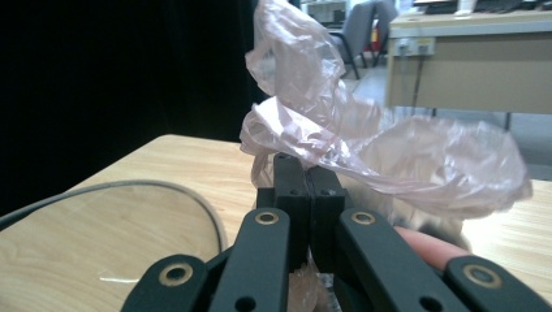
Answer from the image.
- Depth check: which is nearer the camera, pixel x=284, y=229 or pixel x=484, y=59?
- pixel x=284, y=229
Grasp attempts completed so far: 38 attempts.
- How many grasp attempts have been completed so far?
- 38 attempts
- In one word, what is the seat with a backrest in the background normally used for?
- Sitting
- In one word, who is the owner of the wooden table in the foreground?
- Unknown
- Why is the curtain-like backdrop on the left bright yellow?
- It is black, not yellow.
